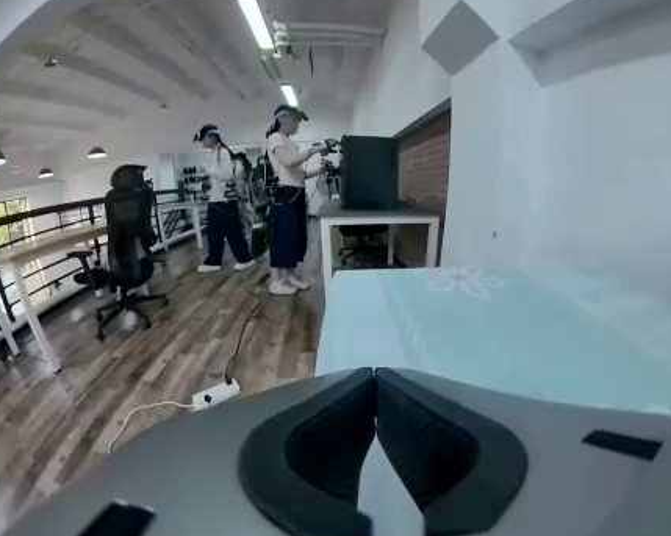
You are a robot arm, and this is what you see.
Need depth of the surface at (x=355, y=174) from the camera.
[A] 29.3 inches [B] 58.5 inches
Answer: B
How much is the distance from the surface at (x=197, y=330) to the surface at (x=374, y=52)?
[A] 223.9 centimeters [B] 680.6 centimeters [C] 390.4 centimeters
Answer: C
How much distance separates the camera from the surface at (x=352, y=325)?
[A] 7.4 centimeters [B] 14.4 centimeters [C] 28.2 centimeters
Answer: C
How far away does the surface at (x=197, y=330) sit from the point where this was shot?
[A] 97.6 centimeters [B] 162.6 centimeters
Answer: B
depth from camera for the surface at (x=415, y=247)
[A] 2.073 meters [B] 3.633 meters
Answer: A
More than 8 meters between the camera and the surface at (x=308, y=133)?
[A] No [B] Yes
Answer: A
